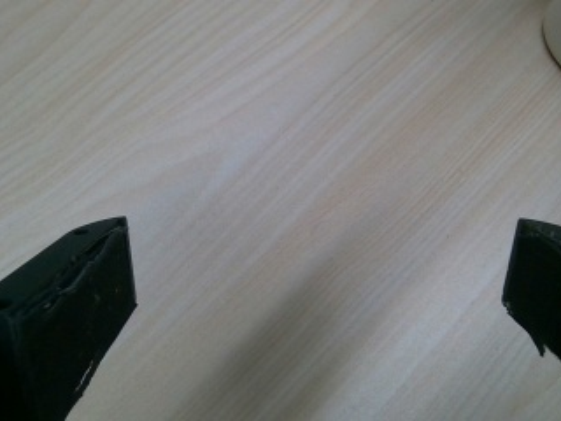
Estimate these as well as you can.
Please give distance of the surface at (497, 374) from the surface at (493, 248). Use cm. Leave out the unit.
5.6
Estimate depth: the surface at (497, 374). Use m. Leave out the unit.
0.161
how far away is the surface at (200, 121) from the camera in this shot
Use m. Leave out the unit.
0.194
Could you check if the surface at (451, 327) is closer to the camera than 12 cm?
no
